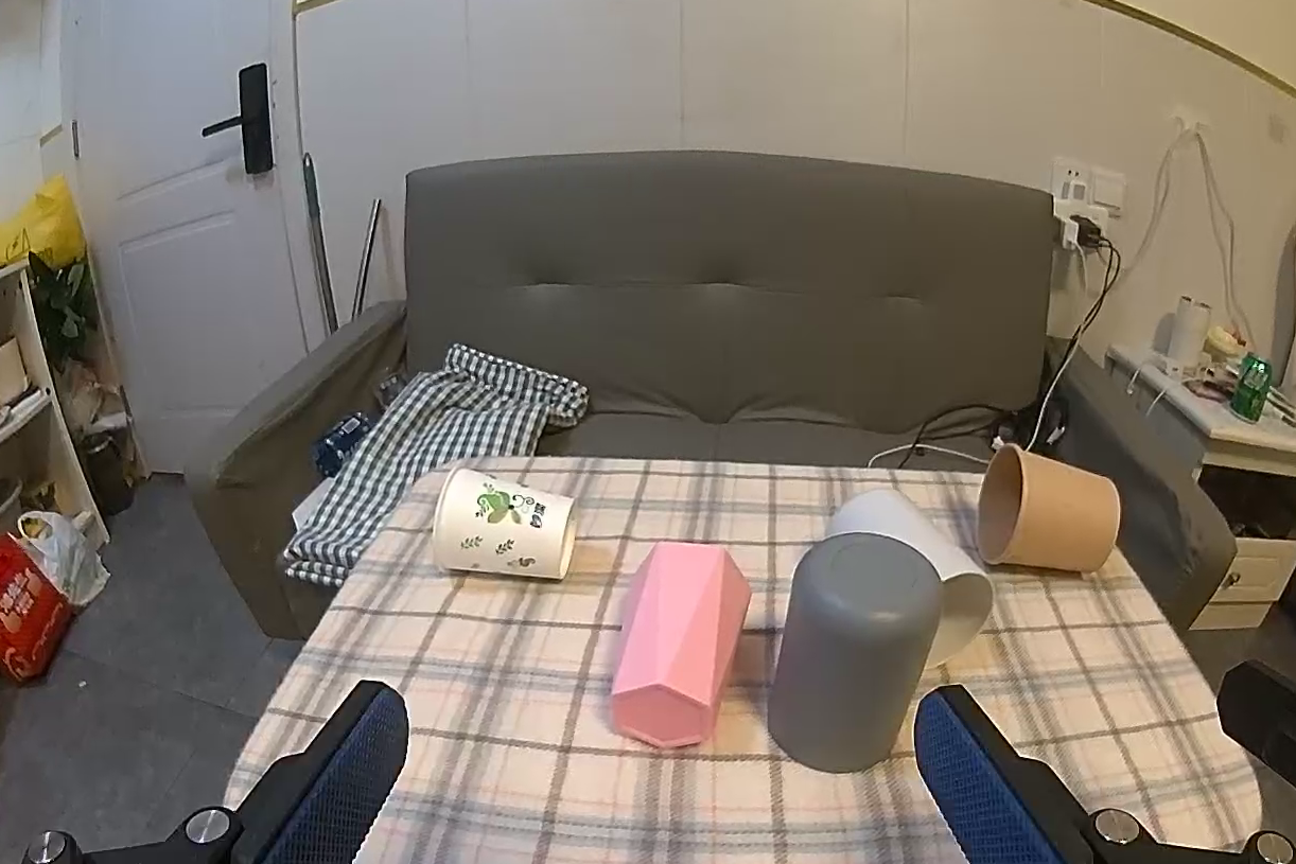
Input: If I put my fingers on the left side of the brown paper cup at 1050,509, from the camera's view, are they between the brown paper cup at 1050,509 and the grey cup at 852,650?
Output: yes
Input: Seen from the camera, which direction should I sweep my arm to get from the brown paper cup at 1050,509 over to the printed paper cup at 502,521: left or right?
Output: left
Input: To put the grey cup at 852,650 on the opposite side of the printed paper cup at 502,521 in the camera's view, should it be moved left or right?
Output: left
